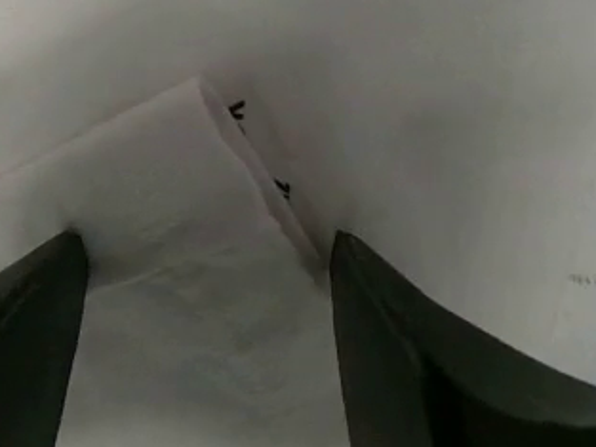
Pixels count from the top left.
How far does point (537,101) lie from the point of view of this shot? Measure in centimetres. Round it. 15 centimetres.
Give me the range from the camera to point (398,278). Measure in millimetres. 121 millimetres.
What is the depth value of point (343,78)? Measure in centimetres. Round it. 14 centimetres.
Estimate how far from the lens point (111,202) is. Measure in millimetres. 141 millimetres.
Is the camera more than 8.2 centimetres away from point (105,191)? Yes.
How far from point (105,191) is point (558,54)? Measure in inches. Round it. 4 inches.
